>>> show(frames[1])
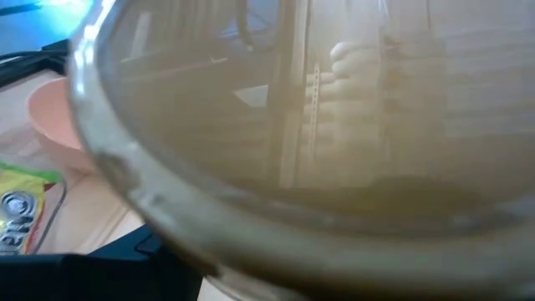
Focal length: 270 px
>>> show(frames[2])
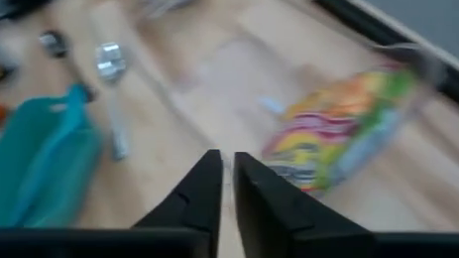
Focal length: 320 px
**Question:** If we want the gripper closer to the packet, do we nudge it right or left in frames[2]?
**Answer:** Right

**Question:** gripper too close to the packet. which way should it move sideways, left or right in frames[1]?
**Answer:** Right

